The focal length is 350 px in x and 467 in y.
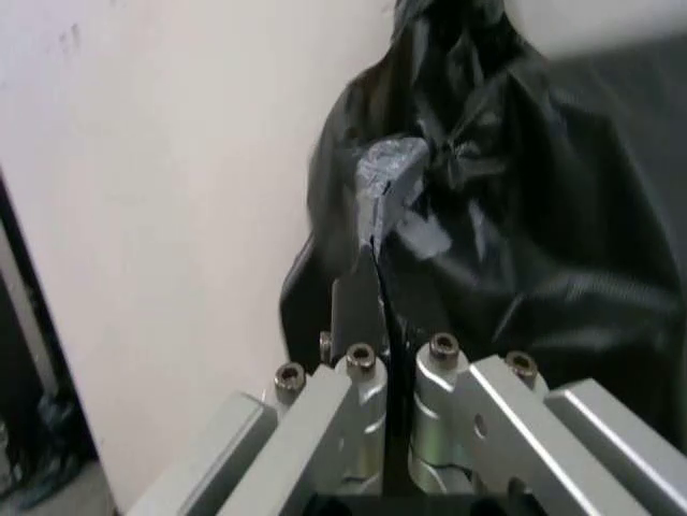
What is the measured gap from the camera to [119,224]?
0.476m

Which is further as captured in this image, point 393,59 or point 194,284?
point 194,284

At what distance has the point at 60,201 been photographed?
1.771ft

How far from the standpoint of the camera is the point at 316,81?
0.289 meters

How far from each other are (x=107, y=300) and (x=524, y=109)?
597 millimetres

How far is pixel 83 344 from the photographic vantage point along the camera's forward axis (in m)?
0.630

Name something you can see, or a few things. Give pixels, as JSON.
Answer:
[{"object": "garbage bag", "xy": [515, 215]}]

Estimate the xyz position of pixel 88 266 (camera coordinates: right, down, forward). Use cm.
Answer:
(-39.8, 0.7, 54.9)

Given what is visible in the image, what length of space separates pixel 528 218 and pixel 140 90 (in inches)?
16.02

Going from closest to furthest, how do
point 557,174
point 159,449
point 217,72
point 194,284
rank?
point 557,174 < point 217,72 < point 194,284 < point 159,449

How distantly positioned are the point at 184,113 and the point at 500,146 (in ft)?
1.054

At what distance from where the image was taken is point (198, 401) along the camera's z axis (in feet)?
1.603

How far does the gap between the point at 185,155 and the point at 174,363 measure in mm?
235

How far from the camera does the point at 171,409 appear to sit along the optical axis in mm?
531

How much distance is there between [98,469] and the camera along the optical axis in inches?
37.49

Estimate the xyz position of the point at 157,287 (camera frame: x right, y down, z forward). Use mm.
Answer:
(-247, 27, 470)

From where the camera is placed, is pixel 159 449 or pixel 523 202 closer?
pixel 523 202

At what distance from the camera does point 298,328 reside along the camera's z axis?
258 mm
